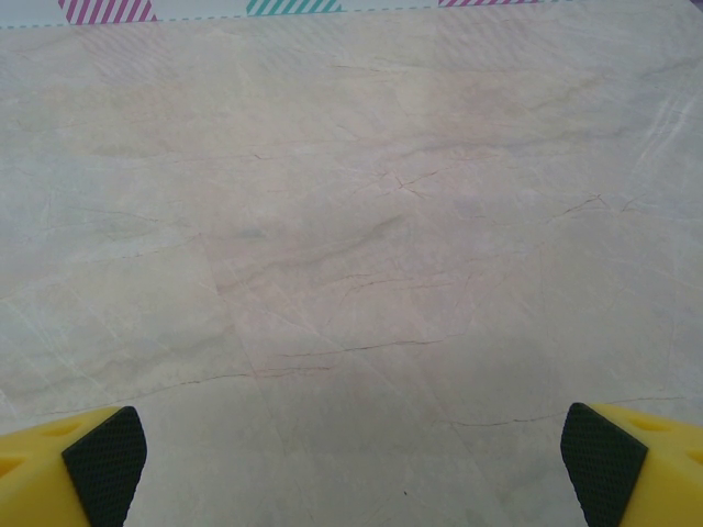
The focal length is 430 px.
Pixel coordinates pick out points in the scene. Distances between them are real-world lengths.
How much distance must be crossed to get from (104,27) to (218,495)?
0.399 meters

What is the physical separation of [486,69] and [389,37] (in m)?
0.084

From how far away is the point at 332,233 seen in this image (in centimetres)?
21.3

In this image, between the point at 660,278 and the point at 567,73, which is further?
the point at 567,73

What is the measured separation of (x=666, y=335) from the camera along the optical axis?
0.561ft

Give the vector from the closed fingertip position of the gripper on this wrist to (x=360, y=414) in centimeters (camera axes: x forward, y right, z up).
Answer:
(6.6, 0.4, -2.0)

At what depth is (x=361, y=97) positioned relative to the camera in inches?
11.16

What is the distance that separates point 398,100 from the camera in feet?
0.914

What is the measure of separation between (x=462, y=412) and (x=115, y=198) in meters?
0.209

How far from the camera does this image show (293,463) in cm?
15.0

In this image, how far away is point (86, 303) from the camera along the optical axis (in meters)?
0.196

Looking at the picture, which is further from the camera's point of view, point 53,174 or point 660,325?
point 53,174

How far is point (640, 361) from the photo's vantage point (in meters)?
0.165

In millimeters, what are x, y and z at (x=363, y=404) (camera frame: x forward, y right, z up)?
(161, 6, -52)

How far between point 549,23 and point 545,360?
29.2 cm

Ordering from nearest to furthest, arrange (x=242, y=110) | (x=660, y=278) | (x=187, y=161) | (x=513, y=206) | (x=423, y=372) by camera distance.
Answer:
(x=423, y=372), (x=660, y=278), (x=513, y=206), (x=187, y=161), (x=242, y=110)

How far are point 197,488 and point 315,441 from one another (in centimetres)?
4.3

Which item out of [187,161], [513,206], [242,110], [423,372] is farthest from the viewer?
[242,110]

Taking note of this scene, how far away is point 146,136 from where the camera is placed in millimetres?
269

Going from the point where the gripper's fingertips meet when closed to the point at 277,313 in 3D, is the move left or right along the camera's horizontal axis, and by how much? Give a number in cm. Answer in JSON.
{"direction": "left", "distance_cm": 3.1}

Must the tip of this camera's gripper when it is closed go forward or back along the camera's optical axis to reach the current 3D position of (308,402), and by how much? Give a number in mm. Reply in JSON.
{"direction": "forward", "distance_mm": 70}

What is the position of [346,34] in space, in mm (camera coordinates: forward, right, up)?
(339, 0, 182)

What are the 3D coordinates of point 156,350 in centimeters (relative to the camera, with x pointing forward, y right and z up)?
(17.9, -7.9, -3.6)

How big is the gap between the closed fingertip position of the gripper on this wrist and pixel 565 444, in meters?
0.046

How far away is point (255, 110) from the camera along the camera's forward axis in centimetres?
28.0

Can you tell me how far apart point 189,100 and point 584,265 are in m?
0.261
